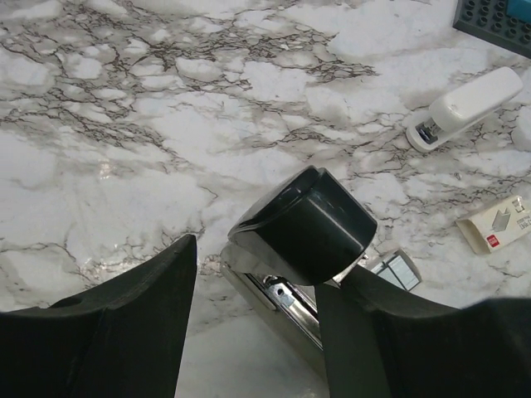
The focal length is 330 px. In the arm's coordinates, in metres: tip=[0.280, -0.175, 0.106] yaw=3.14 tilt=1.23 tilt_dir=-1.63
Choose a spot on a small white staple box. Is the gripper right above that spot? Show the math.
Small white staple box: at (489, 228)
Where the gripper would land: (253, 243)
Error right in the picture ~ 0.192 m
Error up in the picture ~ 0.033 m
Picture right, in the arm's axes = (cos(yaw), sin(yaw)) = (cos(3.14), sin(3.14)) = (-1.000, 0.002)
Picture up, in the arm's axes = (-sin(yaw), cos(yaw)) = (-0.002, -1.000)
Move = error right * picture right + error up * picture up = 0.192 * (-1.000, 0.002) + 0.033 * (-0.002, -1.000) = (-0.192, -0.033) m
Target = tip + move = (0.280, -0.175) + (-0.192, -0.033) = (0.088, -0.208) m
Distance to move = sqrt((-0.192)**2 + (-0.033)**2) = 0.195 m
Lined up (within 0.02 m)? 0.195 >= 0.02, so no
